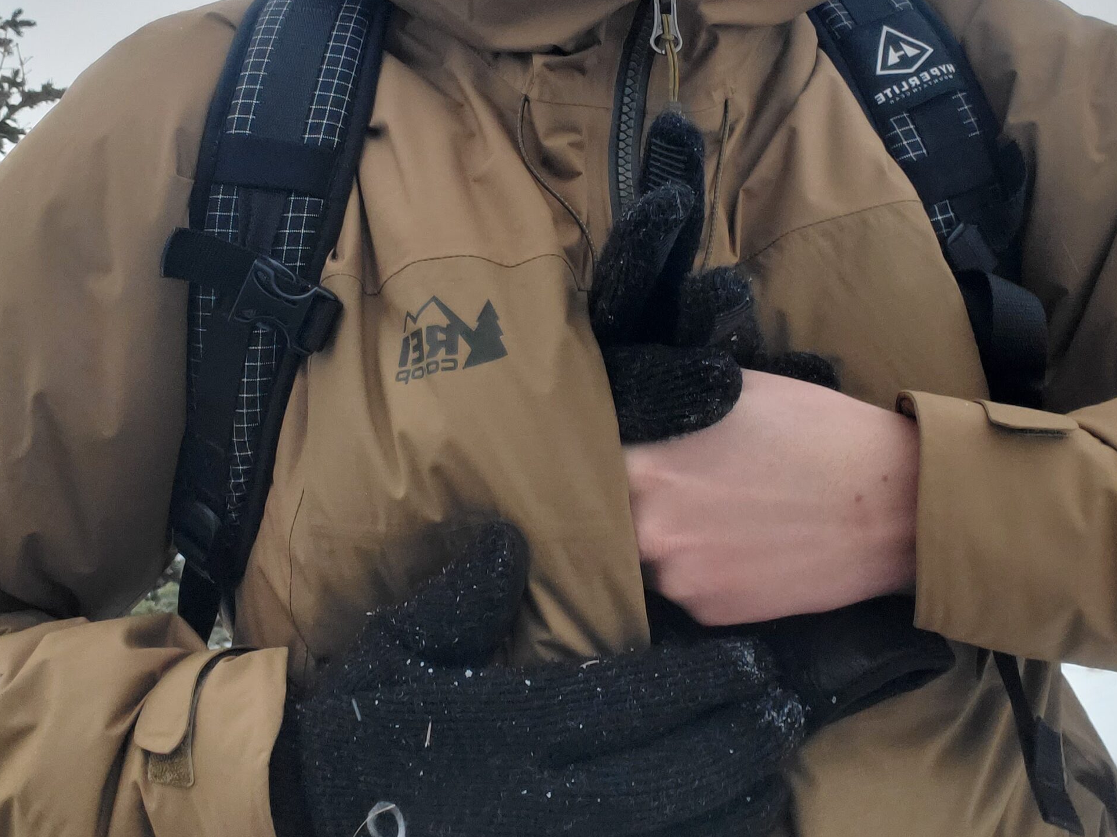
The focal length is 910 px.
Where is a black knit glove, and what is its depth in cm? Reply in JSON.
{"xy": [698, 387], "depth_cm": 35.3}
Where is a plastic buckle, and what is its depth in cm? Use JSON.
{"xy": [287, 306], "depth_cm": 37.7}
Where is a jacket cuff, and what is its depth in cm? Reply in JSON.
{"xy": [986, 521], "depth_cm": 34.0}
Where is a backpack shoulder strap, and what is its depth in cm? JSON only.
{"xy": [966, 229], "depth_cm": 42.0}
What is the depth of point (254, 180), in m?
0.398
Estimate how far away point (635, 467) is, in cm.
37.7
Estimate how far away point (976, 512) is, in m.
0.341
